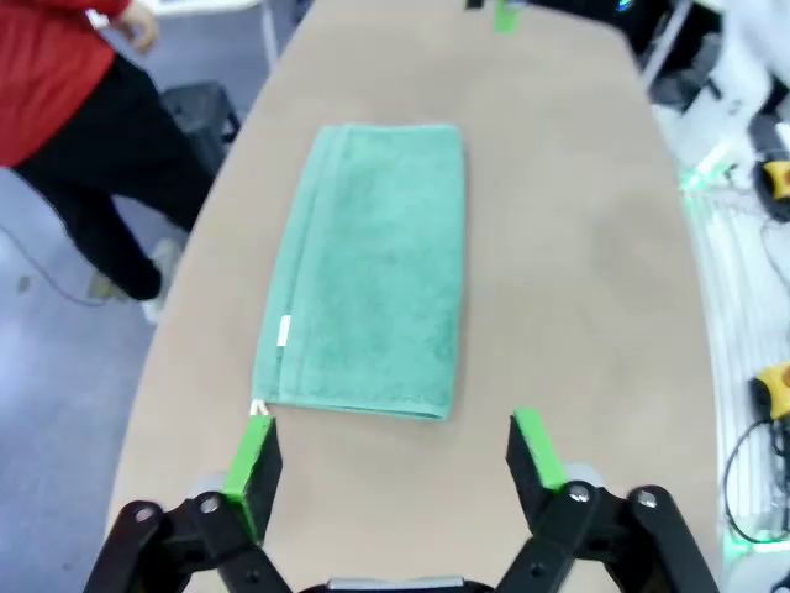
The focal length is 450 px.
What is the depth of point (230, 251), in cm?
45.2
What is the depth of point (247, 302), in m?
0.427
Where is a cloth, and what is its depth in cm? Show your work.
Location: (361, 330)
Edge pixels: (278, 257), (462, 274)
Span in the image = √((462 − 278)² + (274 − 257)²) = 185 px
Real span ≈ 18.8 cm
Distance from the camera = focal length × real span ÷ span in the image = 450 × 18.8 ÷ 185 = 45.7 cm
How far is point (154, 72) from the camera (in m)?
1.928
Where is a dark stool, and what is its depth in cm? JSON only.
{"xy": [201, 110], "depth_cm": 120.6}
